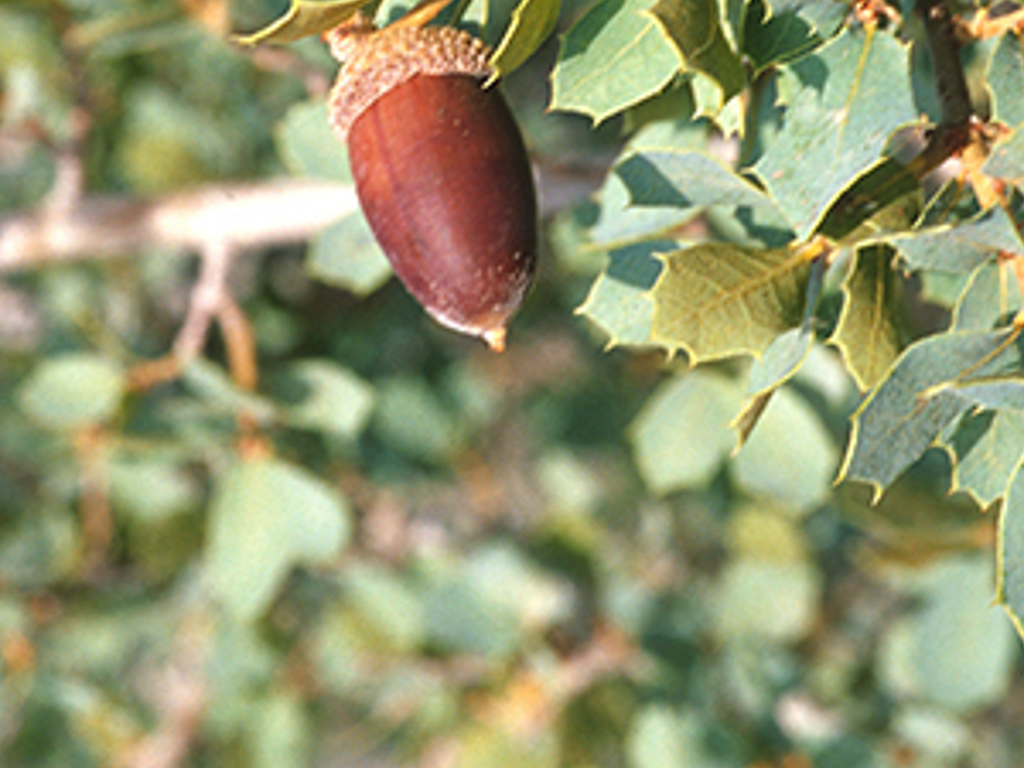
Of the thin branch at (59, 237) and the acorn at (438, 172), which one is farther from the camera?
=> the thin branch
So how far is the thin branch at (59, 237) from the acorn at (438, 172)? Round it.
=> 0.11 m
